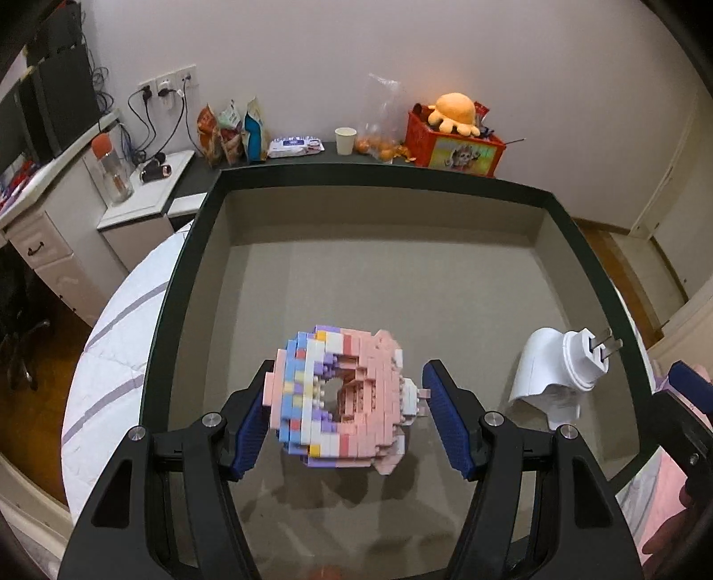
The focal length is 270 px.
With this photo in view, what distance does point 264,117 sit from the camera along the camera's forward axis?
0.820 m

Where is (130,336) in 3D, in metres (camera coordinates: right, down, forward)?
(-0.159, 0.031, 0.150)

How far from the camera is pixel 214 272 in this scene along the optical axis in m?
0.163

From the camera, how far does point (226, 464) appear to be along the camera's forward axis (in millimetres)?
60

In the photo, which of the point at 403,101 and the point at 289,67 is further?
the point at 403,101

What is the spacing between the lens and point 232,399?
0.279ft

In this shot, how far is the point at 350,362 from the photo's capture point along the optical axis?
0.094m

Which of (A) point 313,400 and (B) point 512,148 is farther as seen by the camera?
(B) point 512,148

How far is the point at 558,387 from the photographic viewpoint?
0.111 m

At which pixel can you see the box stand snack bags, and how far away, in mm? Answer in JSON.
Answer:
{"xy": [230, 134], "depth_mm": 745}

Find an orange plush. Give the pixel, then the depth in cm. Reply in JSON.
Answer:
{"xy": [454, 110], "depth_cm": 71.8}

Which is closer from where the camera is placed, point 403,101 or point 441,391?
point 441,391

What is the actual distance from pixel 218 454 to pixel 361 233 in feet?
0.597

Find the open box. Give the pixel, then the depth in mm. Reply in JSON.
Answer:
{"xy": [379, 286], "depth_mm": 186}

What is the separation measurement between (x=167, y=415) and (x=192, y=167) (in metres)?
1.033

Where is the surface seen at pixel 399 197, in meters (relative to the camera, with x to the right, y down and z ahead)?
(0.037, -0.072, 0.197)

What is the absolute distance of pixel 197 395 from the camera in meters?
0.124

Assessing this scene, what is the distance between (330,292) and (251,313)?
2.11 inches

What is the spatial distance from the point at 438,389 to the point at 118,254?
3.626ft

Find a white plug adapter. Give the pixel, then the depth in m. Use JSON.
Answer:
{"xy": [559, 373], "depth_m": 0.110}

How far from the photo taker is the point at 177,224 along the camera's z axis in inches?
28.67

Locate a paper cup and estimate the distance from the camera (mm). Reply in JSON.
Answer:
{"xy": [346, 139], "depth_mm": 848}
